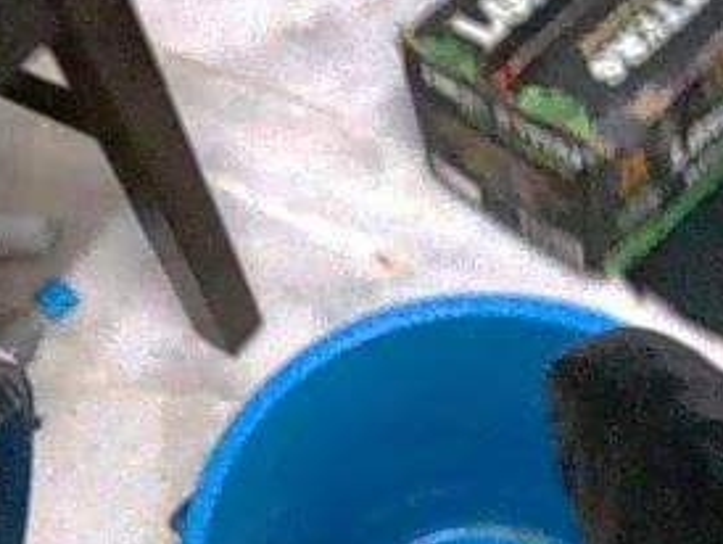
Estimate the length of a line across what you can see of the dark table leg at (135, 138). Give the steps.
Actual size ≈ 4.6 cm
Endpoints: (106, 151), (177, 122)
Size in pixels = √((177 − 106)² + (151 − 122)²) = 77 px
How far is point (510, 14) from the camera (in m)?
0.74
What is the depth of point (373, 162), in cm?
88.4
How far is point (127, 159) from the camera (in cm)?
64.8
